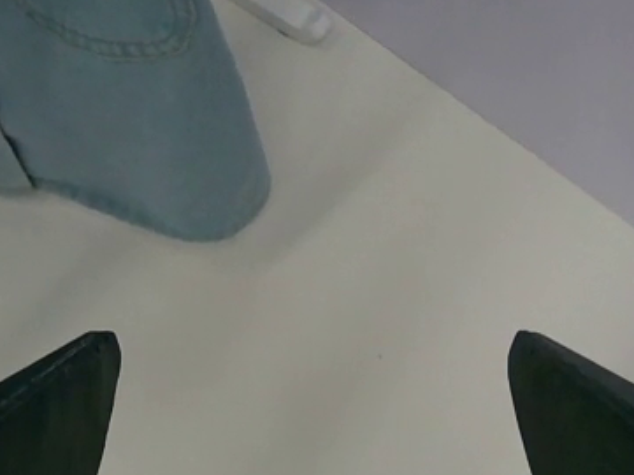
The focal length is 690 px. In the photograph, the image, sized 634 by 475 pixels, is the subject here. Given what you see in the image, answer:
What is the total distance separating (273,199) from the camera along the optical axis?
1.945ft

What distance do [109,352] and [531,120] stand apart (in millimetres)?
540

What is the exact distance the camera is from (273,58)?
25.49 inches

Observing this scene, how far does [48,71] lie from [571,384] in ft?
1.200

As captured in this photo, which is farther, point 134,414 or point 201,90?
point 134,414

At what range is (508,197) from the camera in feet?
2.050

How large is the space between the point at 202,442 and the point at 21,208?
0.240 meters

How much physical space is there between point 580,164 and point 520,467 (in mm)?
269

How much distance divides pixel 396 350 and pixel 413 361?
16 millimetres

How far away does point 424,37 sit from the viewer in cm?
62.4

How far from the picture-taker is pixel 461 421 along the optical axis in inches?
21.27

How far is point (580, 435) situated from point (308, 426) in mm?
431

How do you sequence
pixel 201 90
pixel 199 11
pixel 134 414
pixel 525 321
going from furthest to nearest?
pixel 525 321, pixel 134 414, pixel 201 90, pixel 199 11

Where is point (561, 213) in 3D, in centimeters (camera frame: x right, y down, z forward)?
(22.3, -2.1, 62.6)

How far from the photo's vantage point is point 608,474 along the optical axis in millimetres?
99

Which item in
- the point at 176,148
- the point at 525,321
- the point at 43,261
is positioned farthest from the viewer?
the point at 525,321

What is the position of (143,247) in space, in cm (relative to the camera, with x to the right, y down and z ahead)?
(-14.1, 0.8, 56.0)

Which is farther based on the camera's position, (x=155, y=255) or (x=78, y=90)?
(x=155, y=255)

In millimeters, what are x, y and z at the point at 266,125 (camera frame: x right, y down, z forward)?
(-46, -100, 620)

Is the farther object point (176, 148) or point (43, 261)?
point (43, 261)

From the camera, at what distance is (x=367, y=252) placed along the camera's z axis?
1.920 ft

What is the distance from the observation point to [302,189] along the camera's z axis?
23.62 inches

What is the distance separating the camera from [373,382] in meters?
0.543
